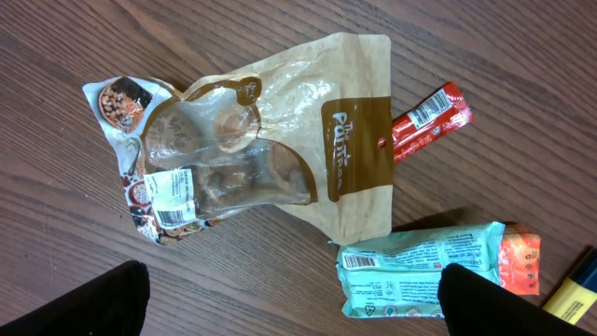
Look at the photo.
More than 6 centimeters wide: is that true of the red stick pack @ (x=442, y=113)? no
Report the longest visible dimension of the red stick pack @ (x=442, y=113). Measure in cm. 6.2 centimeters
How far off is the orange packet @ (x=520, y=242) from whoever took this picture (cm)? 23.6 centimeters
